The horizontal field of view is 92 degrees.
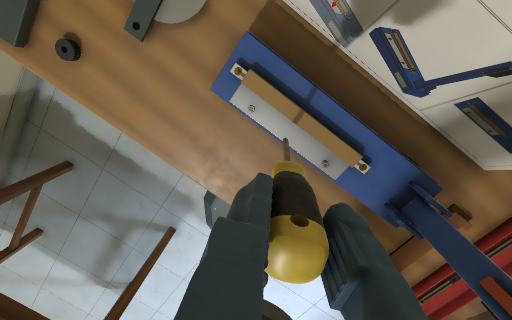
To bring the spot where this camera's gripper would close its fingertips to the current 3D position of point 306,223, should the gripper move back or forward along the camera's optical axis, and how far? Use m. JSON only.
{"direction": "back", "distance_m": 0.032}

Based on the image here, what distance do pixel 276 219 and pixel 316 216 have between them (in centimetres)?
2.2

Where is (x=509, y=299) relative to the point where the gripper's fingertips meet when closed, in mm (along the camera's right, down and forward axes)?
(198, 88, 49)

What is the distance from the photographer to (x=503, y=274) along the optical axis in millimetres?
213

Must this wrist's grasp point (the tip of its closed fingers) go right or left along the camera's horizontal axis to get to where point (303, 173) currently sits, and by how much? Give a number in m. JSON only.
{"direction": "right", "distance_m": 0.030}

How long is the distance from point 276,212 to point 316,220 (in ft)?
0.064

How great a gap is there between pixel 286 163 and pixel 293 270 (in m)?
0.092

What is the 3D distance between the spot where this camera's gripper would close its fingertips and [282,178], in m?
0.018

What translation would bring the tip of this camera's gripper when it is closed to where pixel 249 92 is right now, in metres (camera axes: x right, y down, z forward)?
(-0.014, -0.107, 0.156)

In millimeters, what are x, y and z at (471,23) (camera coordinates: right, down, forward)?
(188, -119, 215)

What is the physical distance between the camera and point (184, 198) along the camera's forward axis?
1379 millimetres

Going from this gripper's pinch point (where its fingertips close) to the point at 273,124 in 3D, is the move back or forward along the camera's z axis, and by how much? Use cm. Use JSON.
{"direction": "forward", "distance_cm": 16.7}

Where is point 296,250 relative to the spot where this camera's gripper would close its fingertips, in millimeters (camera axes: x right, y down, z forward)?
(11, 15, -44)

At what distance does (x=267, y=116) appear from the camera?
1.026ft

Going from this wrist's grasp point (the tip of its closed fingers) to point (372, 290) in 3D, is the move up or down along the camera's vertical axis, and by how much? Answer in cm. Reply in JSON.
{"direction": "down", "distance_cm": 2.6}

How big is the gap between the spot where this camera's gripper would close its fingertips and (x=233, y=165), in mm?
262

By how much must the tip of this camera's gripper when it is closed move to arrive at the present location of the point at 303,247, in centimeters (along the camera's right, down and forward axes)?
(1.4, 1.3, -4.4)

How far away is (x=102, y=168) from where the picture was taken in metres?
1.364

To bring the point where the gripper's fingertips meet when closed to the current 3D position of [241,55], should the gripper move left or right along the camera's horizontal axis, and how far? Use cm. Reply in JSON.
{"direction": "left", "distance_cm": 2.3}

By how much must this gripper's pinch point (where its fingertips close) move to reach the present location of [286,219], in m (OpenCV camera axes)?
(0.008, 0.004, -0.035)
